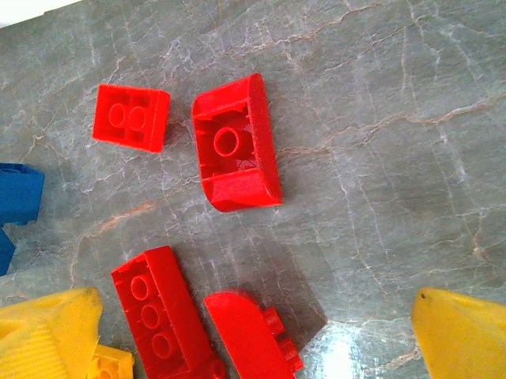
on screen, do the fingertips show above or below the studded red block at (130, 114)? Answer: below
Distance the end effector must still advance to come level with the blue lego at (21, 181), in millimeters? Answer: 137
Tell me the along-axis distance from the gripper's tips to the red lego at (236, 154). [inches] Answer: 2.4
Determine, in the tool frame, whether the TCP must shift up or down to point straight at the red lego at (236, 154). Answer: up
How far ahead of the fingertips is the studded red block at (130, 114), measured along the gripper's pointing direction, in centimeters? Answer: 9.8
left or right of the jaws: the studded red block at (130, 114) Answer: left
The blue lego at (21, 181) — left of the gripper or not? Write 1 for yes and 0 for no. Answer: 1
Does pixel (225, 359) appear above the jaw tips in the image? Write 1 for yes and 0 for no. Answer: 0
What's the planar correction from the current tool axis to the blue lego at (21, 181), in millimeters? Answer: left 174; down 23
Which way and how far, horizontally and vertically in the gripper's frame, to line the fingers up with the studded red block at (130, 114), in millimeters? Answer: left 68; up 35
